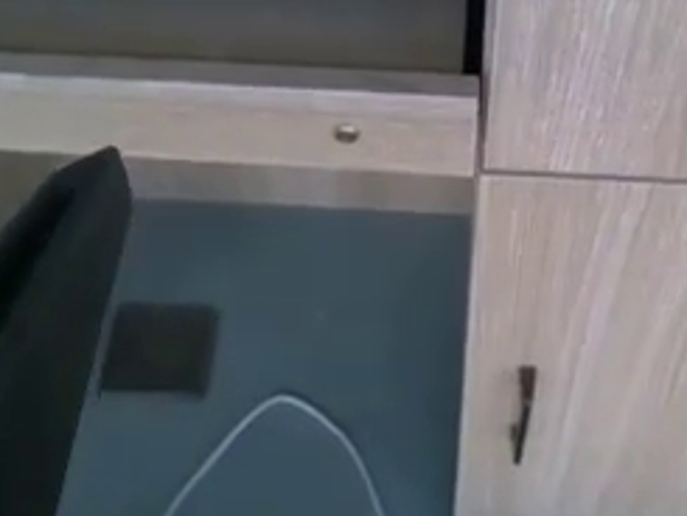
From the camera's point of view, is point 514,284 or point 615,113 farther away?
point 514,284
How much farther away does point 539,262 sit than point 323,18? Measure in inches.
2.7 inches
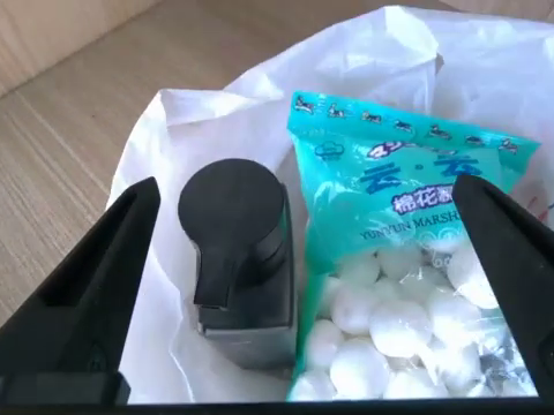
From the camera's point of view, is the soft marshmallow packet at pixel 414,241 or point 12,44 farther away?
point 12,44
